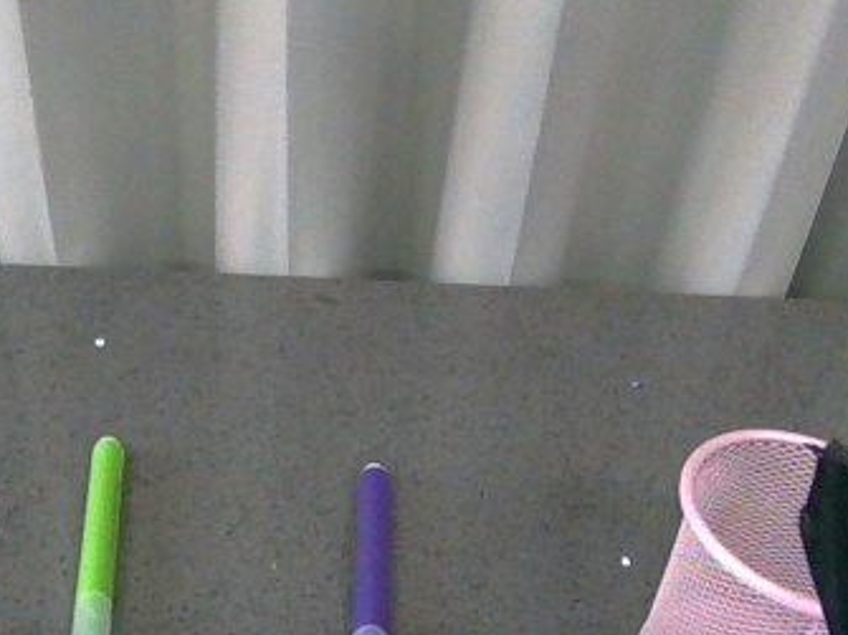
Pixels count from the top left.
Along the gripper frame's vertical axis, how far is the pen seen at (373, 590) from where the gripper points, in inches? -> Move the gripper 10.5in down.
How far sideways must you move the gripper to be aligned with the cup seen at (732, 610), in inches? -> It comes to 5.5in to the right.
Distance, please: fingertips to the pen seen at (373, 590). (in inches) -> Distance is 13.9in.
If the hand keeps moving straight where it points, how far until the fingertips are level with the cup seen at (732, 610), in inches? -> 6.4in along the approach axis.
